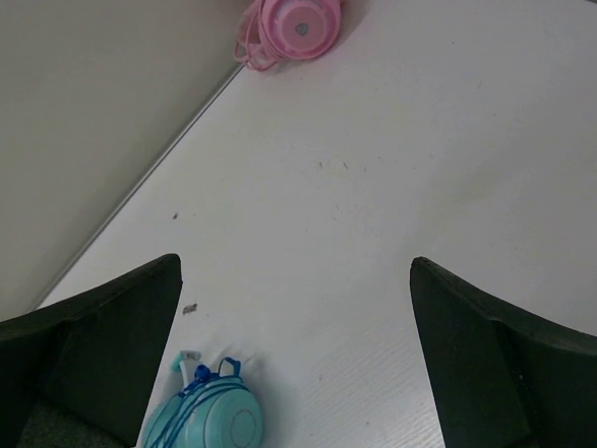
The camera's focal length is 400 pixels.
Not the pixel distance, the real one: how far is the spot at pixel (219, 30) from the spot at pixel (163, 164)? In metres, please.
Approximately 0.25 metres.
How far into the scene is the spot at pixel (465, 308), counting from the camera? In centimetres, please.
Approximately 10 centimetres.
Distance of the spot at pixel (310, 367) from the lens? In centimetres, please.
Approximately 40 centimetres.
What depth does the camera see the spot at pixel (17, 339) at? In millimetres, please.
Approximately 74 millimetres.
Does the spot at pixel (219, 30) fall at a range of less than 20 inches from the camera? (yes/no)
No.
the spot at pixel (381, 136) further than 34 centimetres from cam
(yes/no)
Yes.
